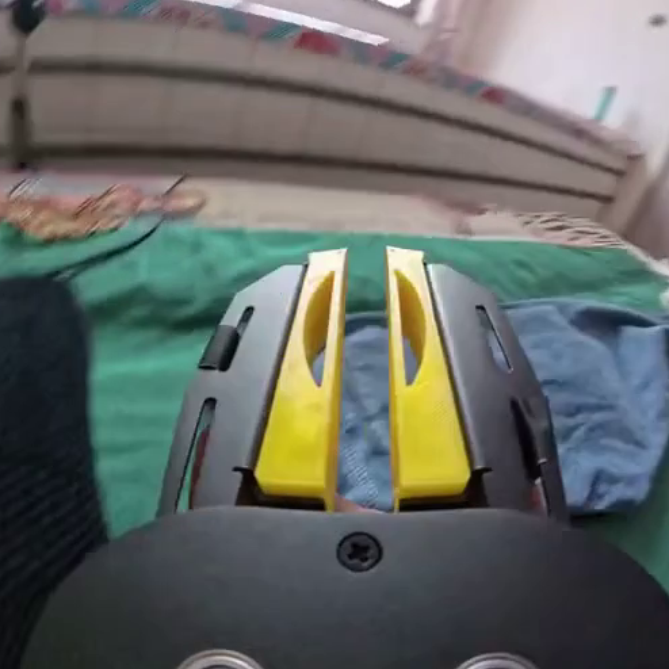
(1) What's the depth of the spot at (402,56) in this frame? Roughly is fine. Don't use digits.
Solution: one hundred sixteen centimetres
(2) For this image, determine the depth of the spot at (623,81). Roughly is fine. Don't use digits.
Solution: two hundred seven centimetres
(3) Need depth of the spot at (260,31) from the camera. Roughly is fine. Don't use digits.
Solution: ninety-six centimetres
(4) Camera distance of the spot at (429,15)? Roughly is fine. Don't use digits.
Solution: two hundred ninety-five centimetres
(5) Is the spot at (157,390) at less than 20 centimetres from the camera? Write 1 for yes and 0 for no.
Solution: 0
